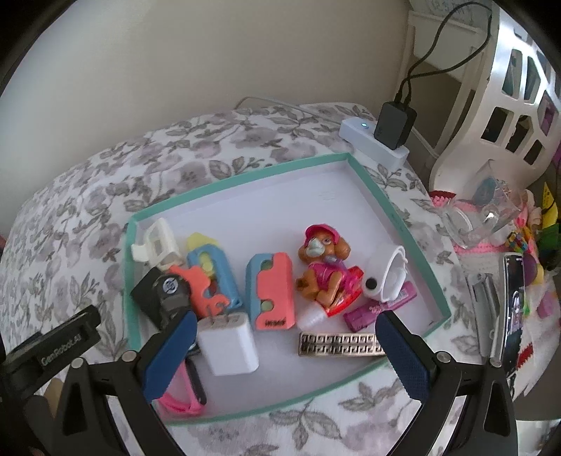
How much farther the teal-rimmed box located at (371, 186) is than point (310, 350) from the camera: 7.5cm.
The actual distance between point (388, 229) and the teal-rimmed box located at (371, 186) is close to 5.5cm.
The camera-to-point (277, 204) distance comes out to 24.7cm.
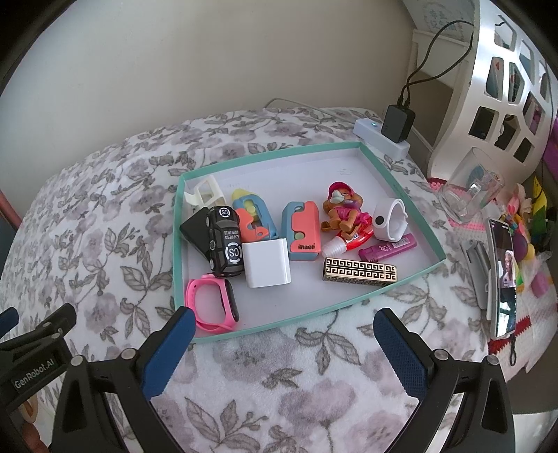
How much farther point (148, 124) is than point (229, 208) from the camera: 23.7cm.
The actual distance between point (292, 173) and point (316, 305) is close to 19.4cm.
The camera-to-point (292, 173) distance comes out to 30.5cm.
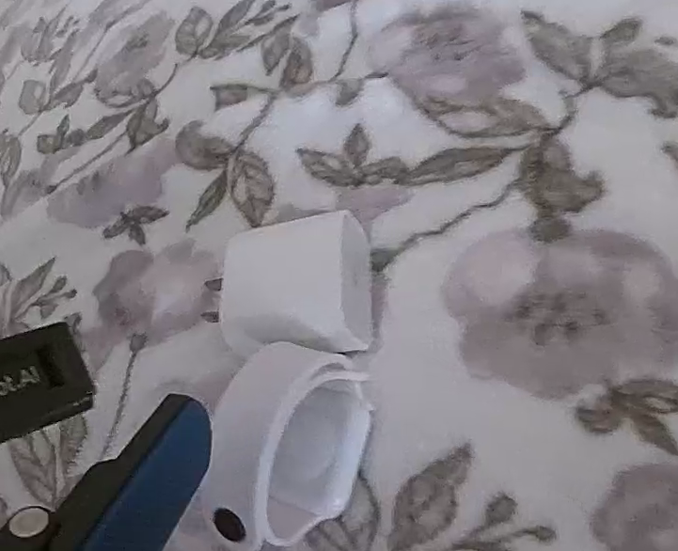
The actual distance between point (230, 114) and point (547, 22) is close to 14.2cm.
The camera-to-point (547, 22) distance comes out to 21.6cm.
